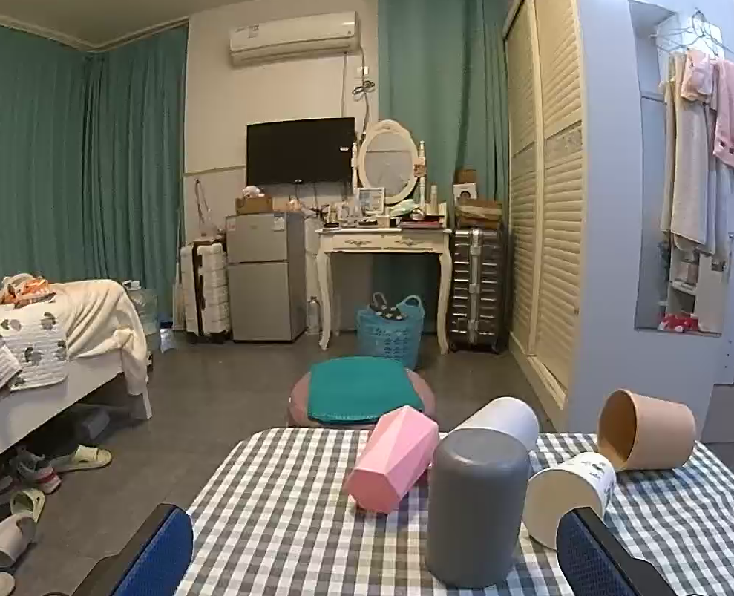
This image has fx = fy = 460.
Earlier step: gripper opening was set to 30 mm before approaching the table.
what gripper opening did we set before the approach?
It was set to 30 mm.
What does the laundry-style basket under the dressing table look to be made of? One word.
Plastic
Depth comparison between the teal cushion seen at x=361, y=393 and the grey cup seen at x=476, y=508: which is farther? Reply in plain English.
The more distant is the teal cushion.
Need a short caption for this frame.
Cups on a checkered tablecloth in a bedroom
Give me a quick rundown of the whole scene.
Several cups sit on a checked cloth in the foreground, most of them tipped over, with the gripper's fingers at the bottom edge. Behind them is a bedroom with a bed on the left, a small fridge, a wall-mounted TV and a white dressing table with an oval mirror. Green curtains hang at the back and shoes are scattered by the bed.
